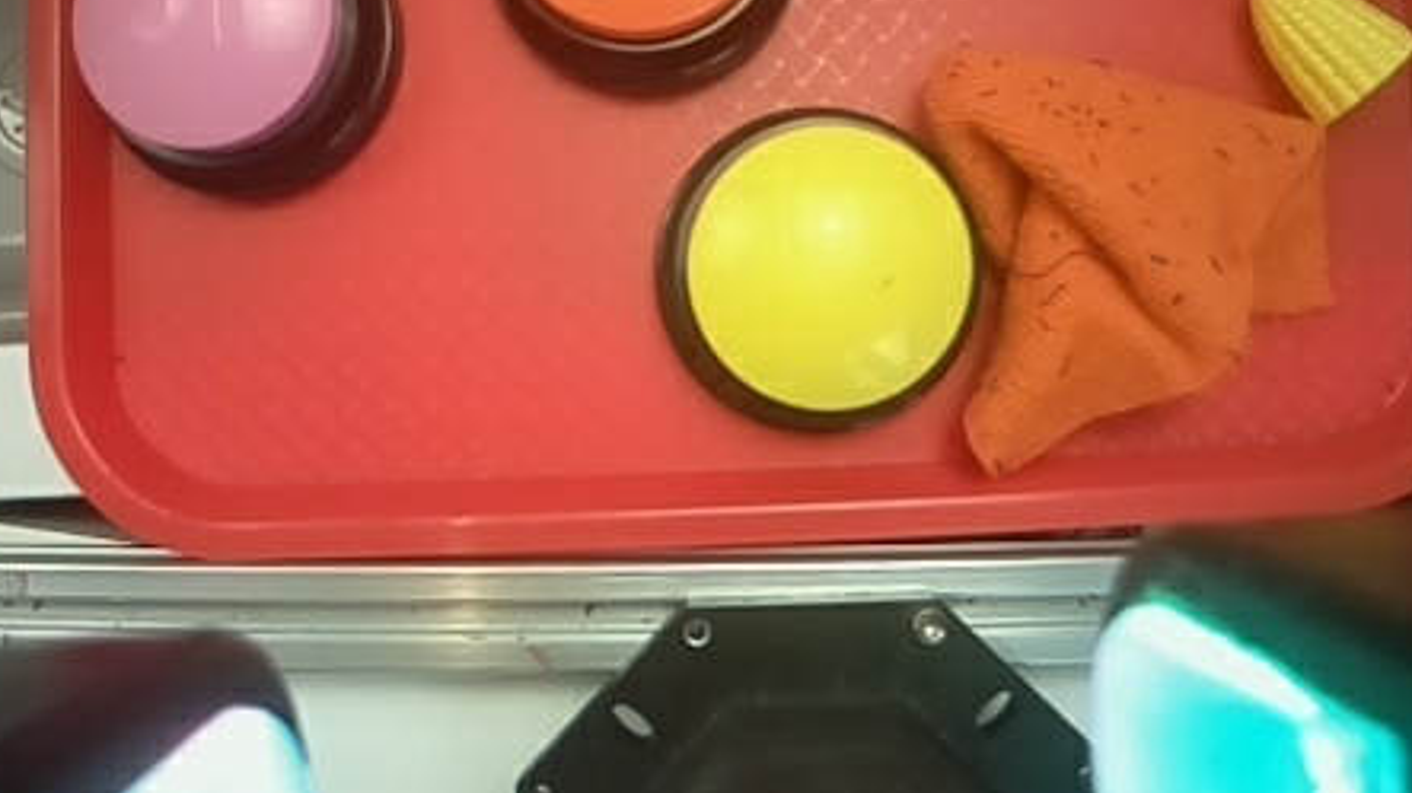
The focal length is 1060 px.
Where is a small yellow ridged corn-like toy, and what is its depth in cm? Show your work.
Pixel: (1327, 39)
Edges: (1272, 67), (1362, 1)
Apparent size = sqrt((1362 - 1272)^2 + (67 - 1)^2) = 112 px
Physical size ≈ 2.9 cm
Depth = focal length * physical size / apparent size = 1060 * 2.9 / 112 = 27.4 cm
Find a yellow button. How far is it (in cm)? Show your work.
Pixel: (823, 269)
Edges: (704, 159), (929, 384)
Apparent size = sqrt((929 - 704)^2 + (384 - 159)^2) = 318 px
Physical size ≈ 8.1 cm
Depth = focal length * physical size / apparent size = 1060 * 8.1 / 318 = 27.0 cm
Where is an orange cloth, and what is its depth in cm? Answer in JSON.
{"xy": [1126, 243], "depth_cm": 25.2}
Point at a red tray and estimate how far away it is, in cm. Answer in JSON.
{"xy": [390, 402], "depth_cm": 29.1}
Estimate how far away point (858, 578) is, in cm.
28.6
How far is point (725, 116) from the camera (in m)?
0.29
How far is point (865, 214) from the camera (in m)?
0.26
